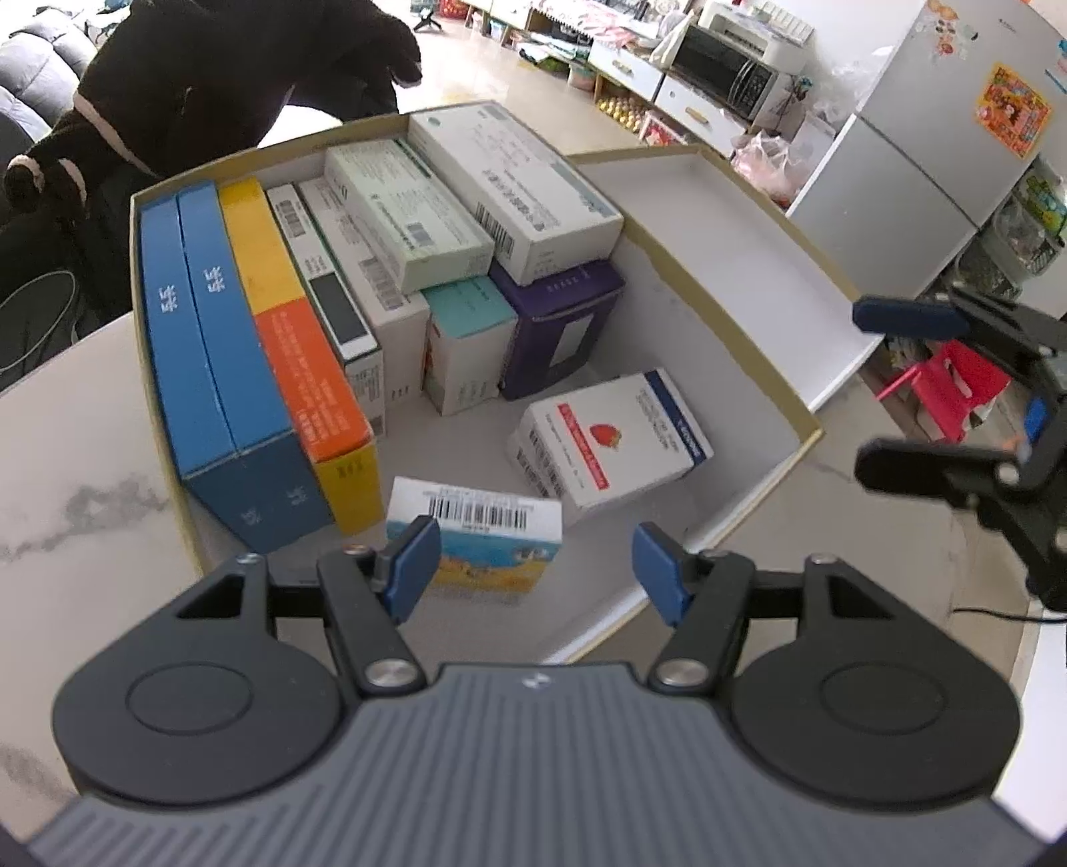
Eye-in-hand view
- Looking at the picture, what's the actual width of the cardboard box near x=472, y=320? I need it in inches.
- 1.7 in
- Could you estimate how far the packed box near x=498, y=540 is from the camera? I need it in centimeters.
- 18.0 cm
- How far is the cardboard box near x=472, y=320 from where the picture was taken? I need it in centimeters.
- 23.3 cm
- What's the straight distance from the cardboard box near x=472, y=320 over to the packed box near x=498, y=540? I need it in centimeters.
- 10.7 cm
